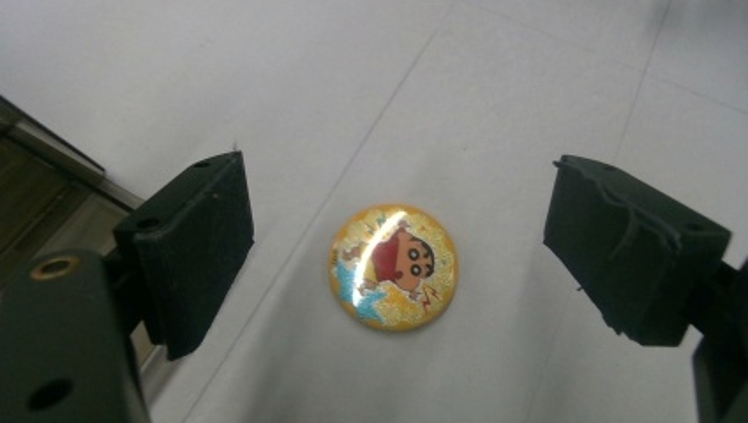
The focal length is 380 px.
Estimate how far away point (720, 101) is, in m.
0.167
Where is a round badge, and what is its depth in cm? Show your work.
Location: (394, 254)
Opposite edges: (330, 267), (457, 267)
Size in the image = 457 - 330 = 127 px
True size: about 4.3 cm
Depth = focal length * true size / size in the image = 380 * 4.3 / 127 = 12.9 cm
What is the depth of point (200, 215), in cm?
7.6
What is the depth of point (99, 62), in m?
0.166
